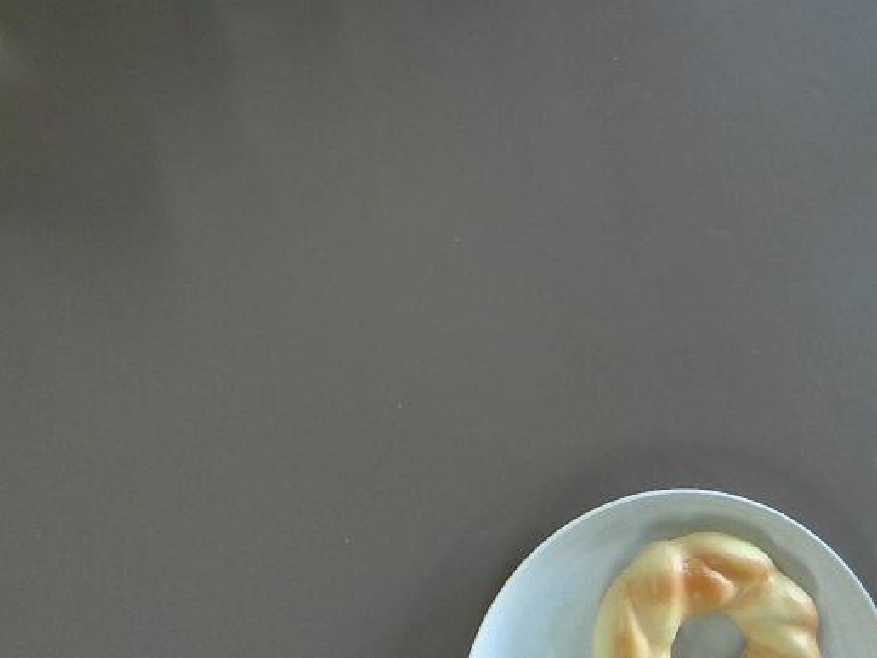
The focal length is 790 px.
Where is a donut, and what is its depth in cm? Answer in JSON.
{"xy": [702, 573], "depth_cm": 34.7}
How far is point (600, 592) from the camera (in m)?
0.364
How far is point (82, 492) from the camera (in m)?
0.347
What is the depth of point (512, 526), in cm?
36.7
